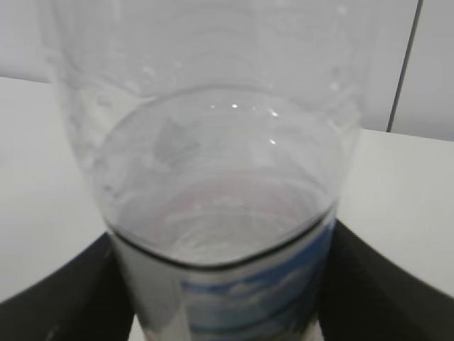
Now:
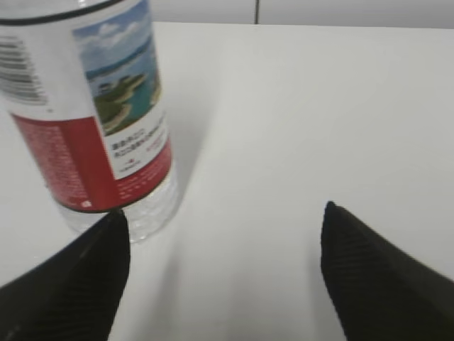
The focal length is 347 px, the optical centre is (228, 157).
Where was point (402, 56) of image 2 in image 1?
out of view
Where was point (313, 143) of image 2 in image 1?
out of view
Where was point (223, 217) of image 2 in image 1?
out of view
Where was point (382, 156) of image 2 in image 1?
out of view
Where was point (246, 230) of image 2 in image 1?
out of view
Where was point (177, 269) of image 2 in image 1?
out of view
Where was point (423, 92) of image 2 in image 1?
out of view
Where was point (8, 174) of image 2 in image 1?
hidden
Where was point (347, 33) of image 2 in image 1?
out of view
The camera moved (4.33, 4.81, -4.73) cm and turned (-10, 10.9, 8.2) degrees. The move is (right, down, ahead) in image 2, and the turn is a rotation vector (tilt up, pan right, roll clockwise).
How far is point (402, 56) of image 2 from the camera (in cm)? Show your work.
Same point in image 1: out of view, so can't triangulate
Depth ≈ 33.0 cm
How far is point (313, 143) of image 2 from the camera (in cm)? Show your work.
Same point in image 1: out of view, so can't triangulate
Depth ≈ 24.2 cm
